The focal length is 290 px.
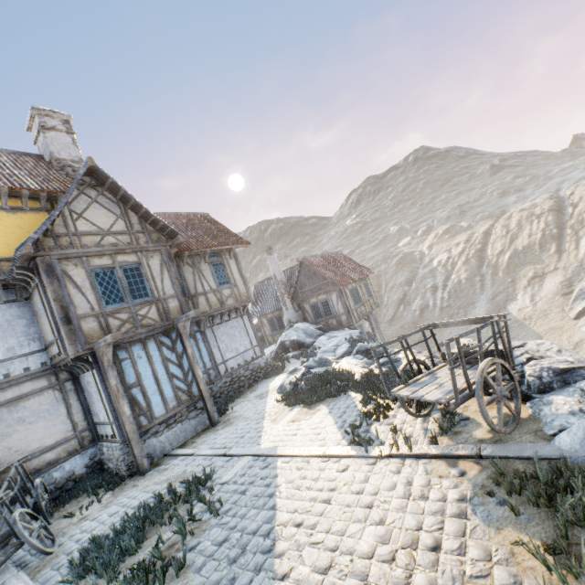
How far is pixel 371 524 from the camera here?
4020mm

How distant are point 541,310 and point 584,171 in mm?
42203

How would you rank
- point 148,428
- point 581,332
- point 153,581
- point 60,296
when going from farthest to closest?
point 581,332
point 148,428
point 60,296
point 153,581

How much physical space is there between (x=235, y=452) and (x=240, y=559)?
3.53 metres

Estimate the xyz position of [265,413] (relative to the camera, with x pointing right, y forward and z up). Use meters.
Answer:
(-0.91, 9.88, -4.09)

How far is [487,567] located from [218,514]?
433 cm

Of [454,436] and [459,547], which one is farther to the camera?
[454,436]

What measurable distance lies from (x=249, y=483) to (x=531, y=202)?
201 feet

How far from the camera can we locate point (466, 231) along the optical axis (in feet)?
183

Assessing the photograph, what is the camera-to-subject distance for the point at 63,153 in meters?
12.8

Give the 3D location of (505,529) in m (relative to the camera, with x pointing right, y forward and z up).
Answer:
(2.40, 3.30, -2.68)

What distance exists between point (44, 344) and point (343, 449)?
10.2m

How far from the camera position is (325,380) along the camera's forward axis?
9922 millimetres

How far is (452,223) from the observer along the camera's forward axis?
62688 millimetres

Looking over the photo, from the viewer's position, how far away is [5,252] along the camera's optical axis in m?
9.27

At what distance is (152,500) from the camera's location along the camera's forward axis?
22.6 ft

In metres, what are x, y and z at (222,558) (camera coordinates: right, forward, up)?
(-1.05, 4.38, -3.99)

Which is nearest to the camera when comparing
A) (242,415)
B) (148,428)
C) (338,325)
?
(148,428)

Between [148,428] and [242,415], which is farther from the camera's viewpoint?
[242,415]

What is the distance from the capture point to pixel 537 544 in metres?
2.95

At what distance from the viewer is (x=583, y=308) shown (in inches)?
1058

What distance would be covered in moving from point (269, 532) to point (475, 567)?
2.87 meters

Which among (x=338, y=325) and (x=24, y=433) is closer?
(x=24, y=433)
